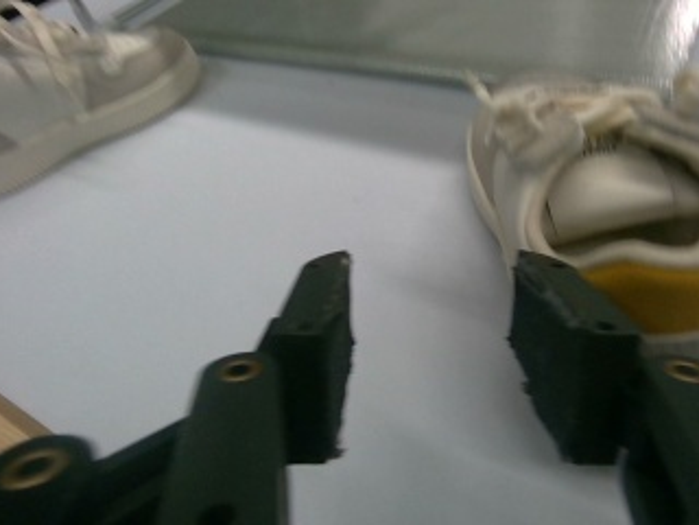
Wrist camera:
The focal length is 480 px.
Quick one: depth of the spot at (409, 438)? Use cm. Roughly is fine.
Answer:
Somewhere near 15 centimeters.
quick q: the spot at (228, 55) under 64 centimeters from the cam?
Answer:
yes
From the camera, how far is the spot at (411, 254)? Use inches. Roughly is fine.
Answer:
Estimated at 8 inches.
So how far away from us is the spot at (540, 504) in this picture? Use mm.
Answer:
Somewhere near 129 millimeters.
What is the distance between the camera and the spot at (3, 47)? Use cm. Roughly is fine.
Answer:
26 centimeters or so.
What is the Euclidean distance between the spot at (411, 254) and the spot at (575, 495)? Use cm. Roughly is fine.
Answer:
Around 10 centimeters.
